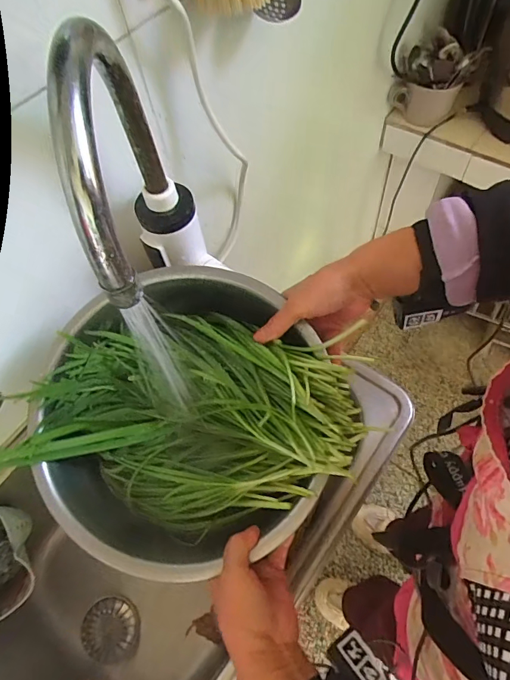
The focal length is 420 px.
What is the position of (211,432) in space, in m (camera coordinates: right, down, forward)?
(-0.046, 0.097, 0.440)

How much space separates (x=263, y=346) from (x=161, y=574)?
218 mm

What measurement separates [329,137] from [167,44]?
35.82 inches

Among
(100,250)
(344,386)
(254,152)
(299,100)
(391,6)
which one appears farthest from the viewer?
(254,152)

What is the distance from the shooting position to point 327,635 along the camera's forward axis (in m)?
1.121

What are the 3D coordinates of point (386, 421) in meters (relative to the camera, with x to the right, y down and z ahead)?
(0.155, 0.097, 0.496)

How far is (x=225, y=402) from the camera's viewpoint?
0.410m

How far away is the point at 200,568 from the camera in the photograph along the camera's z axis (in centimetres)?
36.3

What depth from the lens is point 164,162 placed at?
503 mm

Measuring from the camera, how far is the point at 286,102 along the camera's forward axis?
1.099 m

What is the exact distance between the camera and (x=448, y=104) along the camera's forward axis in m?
0.902

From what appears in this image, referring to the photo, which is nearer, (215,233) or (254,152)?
(215,233)

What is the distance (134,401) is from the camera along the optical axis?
46.7 cm

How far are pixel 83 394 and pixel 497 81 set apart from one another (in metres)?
0.978

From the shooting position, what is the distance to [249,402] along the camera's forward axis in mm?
392

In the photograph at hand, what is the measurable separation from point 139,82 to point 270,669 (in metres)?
0.526

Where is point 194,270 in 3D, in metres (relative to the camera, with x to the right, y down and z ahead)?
(-0.062, -0.072, 0.434)

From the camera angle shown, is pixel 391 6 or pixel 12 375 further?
pixel 391 6

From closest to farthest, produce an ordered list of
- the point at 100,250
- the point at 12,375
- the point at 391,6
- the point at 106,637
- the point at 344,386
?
the point at 100,250 → the point at 344,386 → the point at 12,375 → the point at 106,637 → the point at 391,6

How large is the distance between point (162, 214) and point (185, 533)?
0.326 m

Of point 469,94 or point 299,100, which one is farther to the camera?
point 299,100

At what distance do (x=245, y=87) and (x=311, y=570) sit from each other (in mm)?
1075

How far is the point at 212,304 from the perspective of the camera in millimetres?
461
